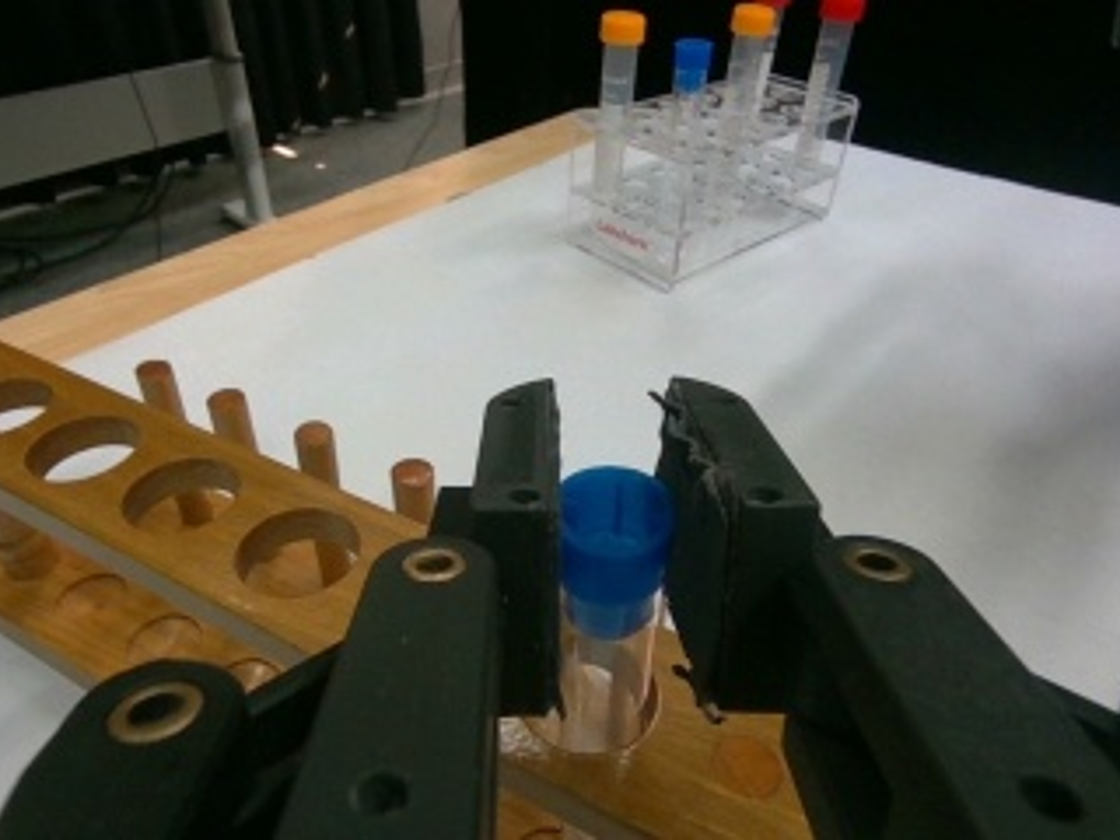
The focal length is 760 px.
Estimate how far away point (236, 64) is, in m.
1.610
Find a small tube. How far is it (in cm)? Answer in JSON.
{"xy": [624, 43], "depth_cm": 37.0}
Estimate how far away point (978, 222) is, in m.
0.481
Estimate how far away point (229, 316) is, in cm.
37.2
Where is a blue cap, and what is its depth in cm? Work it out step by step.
Pixel: (614, 498)
Endpoints: (617, 467), (617, 635)
Span in pixels = 635 − 467 = 168 px
Real span ≈ 2.0 cm
Distance from the camera = focal length × real span / span in pixels = 760 × 2.0 / 168 = 9.0 cm
